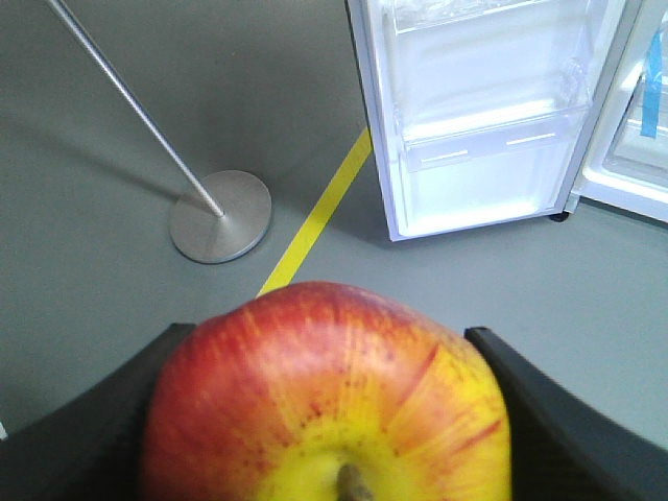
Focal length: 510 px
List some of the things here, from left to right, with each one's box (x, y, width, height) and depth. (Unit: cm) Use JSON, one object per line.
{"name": "metal pole stand", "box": [45, 0, 226, 264], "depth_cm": 135.4}
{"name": "open white refrigerator", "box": [348, 0, 320, 240], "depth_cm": 84.0}

